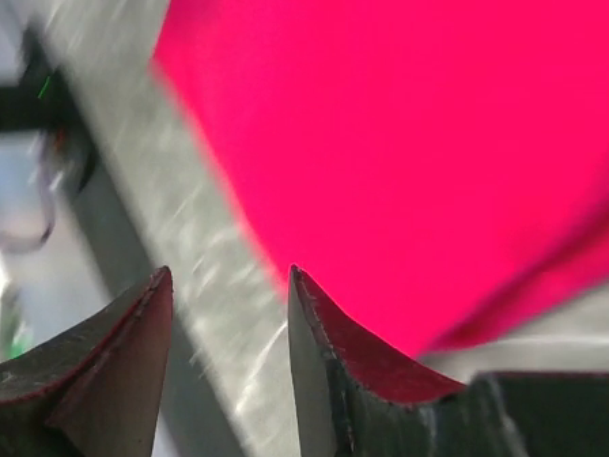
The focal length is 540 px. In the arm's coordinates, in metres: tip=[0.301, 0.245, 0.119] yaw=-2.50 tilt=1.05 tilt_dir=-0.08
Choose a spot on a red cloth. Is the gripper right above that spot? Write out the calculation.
Red cloth: pixel (422, 78)
Where the gripper would land: (418, 228)
Gap right in the picture ≈ -0.004 m
Gap up in the picture ≈ 0.054 m
Picture right, in the arm's axes = (cos(yaw), sin(yaw)) = (cos(-2.50), sin(-2.50)) = (-0.801, -0.598)
Picture up, in the arm's axes = (-sin(yaw), cos(yaw)) = (0.598, -0.801)
Move = gap right × picture right + gap up × picture up = -0.004 × (-0.801, -0.598) + 0.054 × (0.598, -0.801) = (0.035, -0.041) m
Target = tip + move = (0.301, 0.245) + (0.035, -0.041) = (0.336, 0.204) m
Length of the move = √(0.035² + (-0.041)²) = 0.054 m
Lined up (within 0.02 m)? 0.054 ≥ 0.02, so no
